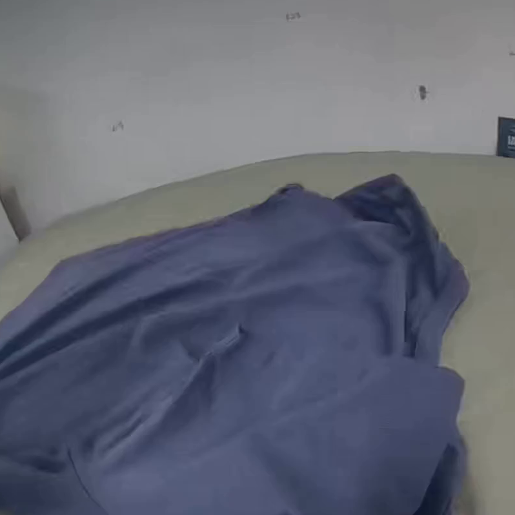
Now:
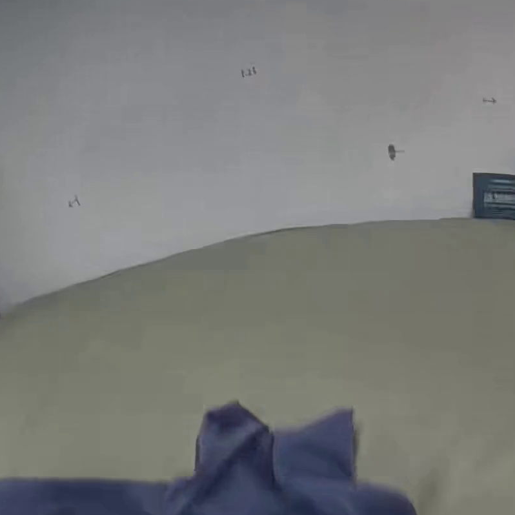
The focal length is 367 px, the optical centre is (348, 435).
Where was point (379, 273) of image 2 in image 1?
[408, 169]
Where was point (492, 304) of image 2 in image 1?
[501, 191]
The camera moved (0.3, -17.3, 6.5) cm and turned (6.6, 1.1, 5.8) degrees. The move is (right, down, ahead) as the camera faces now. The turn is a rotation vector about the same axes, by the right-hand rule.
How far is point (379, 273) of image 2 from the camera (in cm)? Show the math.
Match in image 1: (408, 169)
Lens distortion: too large to triangulate
Depth ≈ 54.9 cm
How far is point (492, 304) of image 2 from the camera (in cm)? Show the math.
Match in image 1: (501, 191)
Lens distortion: too large to triangulate
Depth ≈ 43.2 cm
